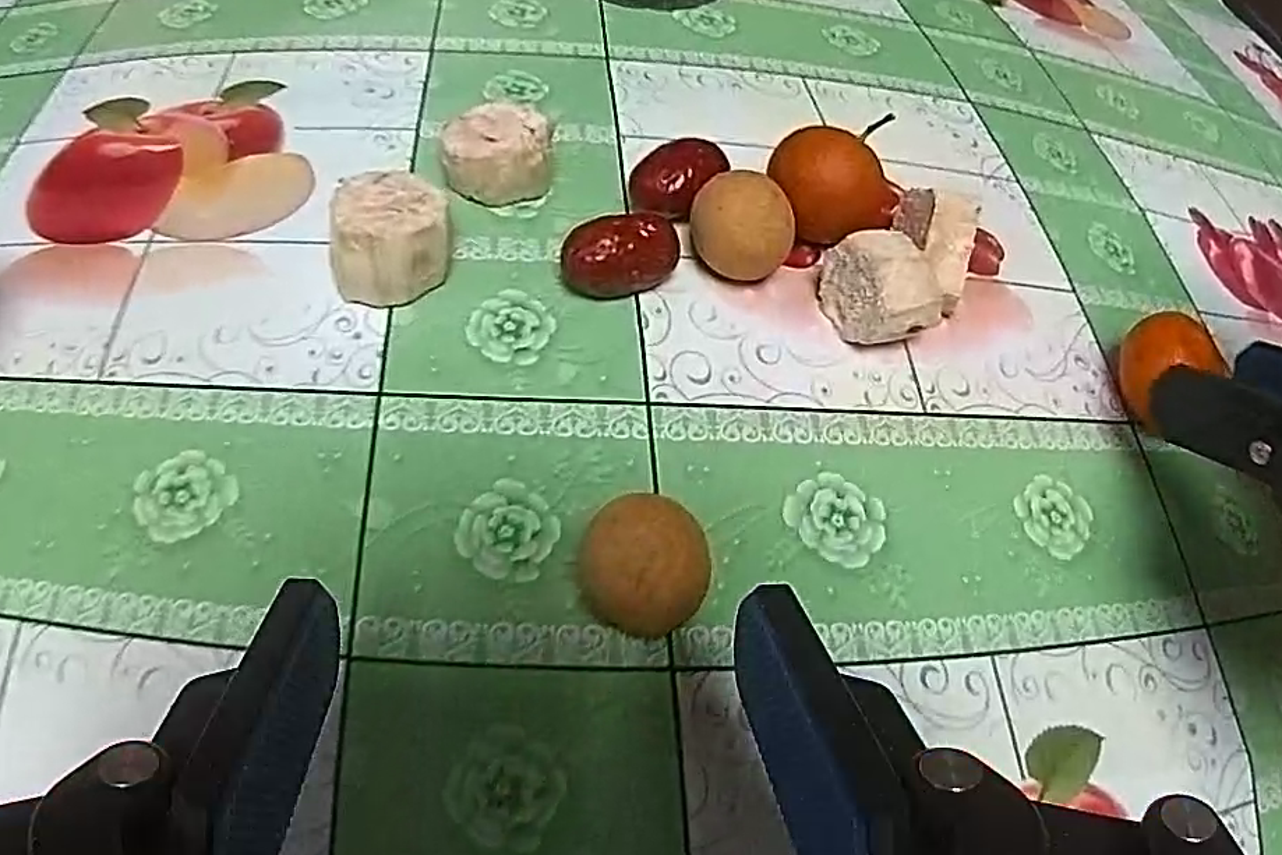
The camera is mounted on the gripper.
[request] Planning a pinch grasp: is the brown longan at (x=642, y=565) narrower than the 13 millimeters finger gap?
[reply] No
